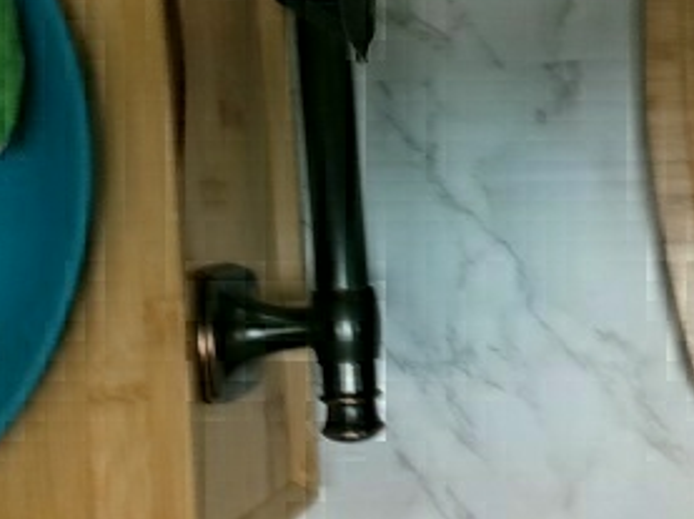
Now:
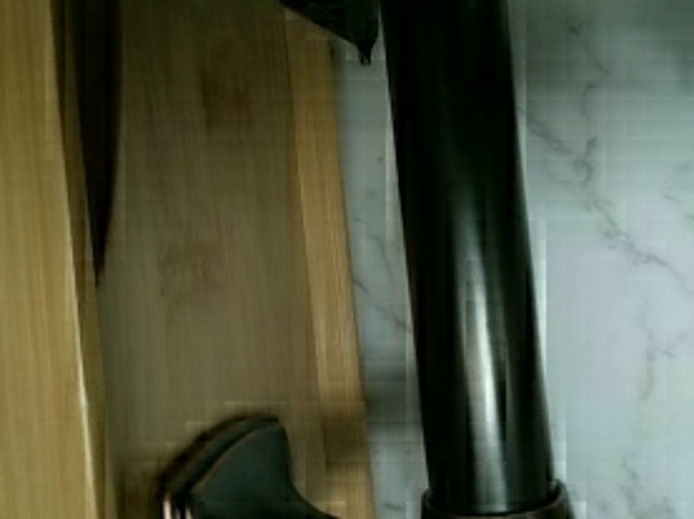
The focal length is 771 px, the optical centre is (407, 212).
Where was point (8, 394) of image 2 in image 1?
[147, 216]
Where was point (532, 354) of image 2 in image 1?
[361, 226]
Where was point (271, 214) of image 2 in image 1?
[253, 175]
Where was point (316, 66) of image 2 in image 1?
[282, 100]
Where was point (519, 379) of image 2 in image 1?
[354, 236]
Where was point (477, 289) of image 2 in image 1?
[336, 196]
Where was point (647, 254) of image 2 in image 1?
[462, 208]
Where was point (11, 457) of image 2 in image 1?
[147, 239]
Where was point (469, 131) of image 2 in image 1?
[336, 128]
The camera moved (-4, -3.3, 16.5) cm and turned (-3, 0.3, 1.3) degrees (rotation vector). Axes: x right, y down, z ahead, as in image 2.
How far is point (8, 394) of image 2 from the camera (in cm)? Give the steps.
Same point in image 1: (147, 216)
Lens distortion: small
Without the rotation = (147, 216) rotated by (3, -0.3, -1.3) degrees = (142, 182)
Disparity in y = 182 - 394 = -212 px
Pixels from centre = 182 - 212 = -30 px
Depth = (focal length × move down - pixels from centre × move ahead) / disparity = (771 × (-3.3) - (-30) × 16.5) / (-212) = (-2544.3 - (-495)) / (-212) = -2049.3 / (-212) = 9.7 cm
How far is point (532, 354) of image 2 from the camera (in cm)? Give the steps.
Same point in image 1: (361, 226)
Lens distortion: small
Without the rotation = (361, 226) rotated by (3, -0.3, -1.3) degrees = (357, 187)
Disparity in x = 357 - 532 = -175 px
Pixels from centre = 357 - 407 = -50 px
Depth = (focal length × move right - pixels from centre × move ahead) / disparity = (771 × (-4) - (-50) × 16.5) / (-175) = (-3084 - (-825)) / (-175) = -2259 / (-175) = 12.9 cm
